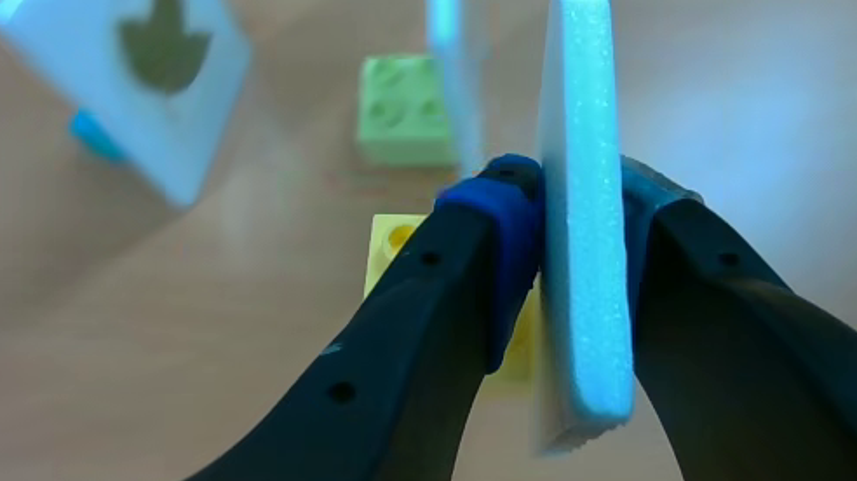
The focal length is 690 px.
> 4.8 cm: is the small green brick wider than that?
No
> depth from camera for the small green brick
20.9 cm
